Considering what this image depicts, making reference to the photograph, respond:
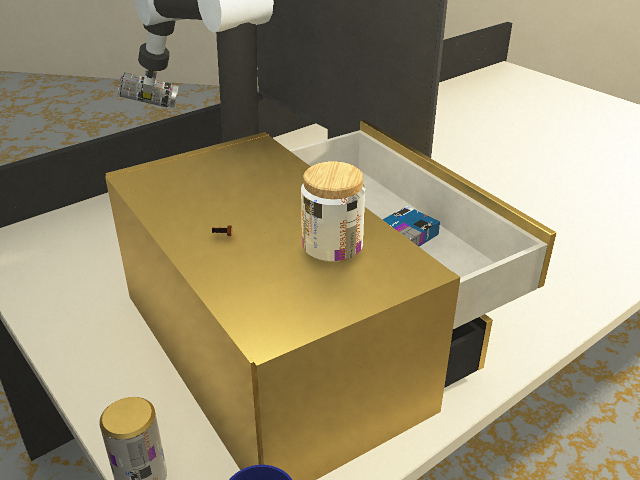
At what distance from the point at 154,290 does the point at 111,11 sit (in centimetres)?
318.9

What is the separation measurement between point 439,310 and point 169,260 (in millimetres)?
353

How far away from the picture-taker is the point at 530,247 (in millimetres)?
948

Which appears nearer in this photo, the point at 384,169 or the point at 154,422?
the point at 154,422

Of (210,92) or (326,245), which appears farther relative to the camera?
(210,92)

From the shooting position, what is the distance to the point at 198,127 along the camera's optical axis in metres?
1.58

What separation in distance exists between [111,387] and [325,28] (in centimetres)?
82.3

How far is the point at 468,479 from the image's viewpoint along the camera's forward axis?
5.430 ft

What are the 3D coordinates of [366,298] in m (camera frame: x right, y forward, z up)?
(0.056, 0.798, -0.070)

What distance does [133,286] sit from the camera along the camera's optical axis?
1.13 metres

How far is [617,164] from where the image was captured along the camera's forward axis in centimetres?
161.3

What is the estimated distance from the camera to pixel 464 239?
109.8cm

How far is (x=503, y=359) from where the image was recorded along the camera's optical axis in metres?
1.06

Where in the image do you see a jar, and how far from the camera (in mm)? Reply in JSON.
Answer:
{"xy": [332, 211], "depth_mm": 811}

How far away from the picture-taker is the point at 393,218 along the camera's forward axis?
1108mm

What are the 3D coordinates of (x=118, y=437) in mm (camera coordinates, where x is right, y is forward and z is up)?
(-236, 783, -232)

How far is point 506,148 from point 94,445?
120.9 centimetres
